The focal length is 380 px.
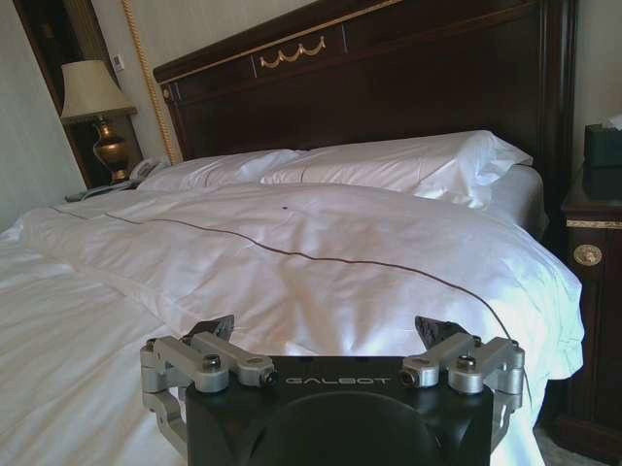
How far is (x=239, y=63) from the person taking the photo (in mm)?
1732

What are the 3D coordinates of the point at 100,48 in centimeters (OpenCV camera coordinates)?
(-134.1, -123.1, 245.1)

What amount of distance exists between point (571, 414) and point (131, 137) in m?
2.708

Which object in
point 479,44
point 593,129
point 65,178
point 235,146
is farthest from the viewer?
point 65,178

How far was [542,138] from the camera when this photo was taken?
43.09 inches

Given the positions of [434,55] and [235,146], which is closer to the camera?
[434,55]

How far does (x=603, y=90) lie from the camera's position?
101.6cm

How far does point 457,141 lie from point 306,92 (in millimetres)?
752

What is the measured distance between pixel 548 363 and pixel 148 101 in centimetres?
251.0

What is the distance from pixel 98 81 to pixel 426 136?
195.0cm

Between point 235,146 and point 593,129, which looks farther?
point 235,146

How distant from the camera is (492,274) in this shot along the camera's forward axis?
0.452 meters

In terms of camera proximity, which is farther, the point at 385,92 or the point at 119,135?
the point at 119,135

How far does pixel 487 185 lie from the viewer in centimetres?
91.2

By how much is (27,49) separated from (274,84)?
2.735m

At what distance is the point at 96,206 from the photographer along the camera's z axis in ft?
4.377

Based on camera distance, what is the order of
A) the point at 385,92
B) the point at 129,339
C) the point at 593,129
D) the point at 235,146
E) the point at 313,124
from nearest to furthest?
the point at 129,339
the point at 593,129
the point at 385,92
the point at 313,124
the point at 235,146

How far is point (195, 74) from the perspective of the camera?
194.0 centimetres

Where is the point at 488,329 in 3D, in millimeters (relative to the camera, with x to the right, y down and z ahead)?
(183, 94, 382)

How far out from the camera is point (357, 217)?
2.137ft

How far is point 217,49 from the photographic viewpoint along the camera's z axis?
177.6 cm

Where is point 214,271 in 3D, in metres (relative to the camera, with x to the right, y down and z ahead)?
(-0.148, 0.056, 0.609)

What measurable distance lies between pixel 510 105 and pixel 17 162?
3.588 meters
